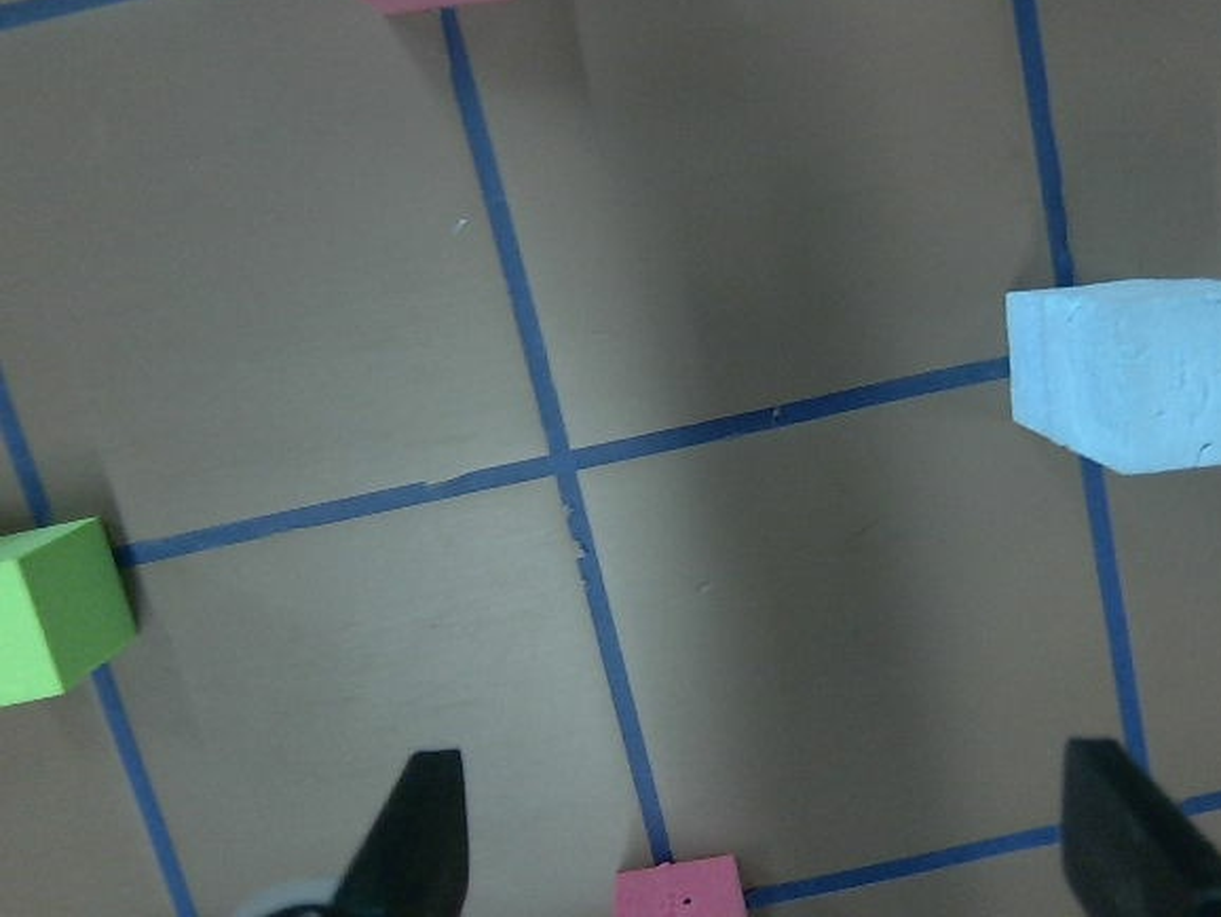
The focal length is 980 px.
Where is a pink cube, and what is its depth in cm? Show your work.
Pixel: (691, 886)
Opposite edges: (615, 886), (740, 886)
Span in pixels = 740 − 615 = 125 px
True span ≈ 6.2 cm
Depth = focal length × true span ÷ span in pixels = 980 × 6.2 ÷ 125 = 48.6 cm
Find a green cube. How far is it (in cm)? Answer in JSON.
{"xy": [68, 622], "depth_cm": 42.1}
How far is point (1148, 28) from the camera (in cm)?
42.4
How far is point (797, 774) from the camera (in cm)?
48.2
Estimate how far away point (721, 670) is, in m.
0.473
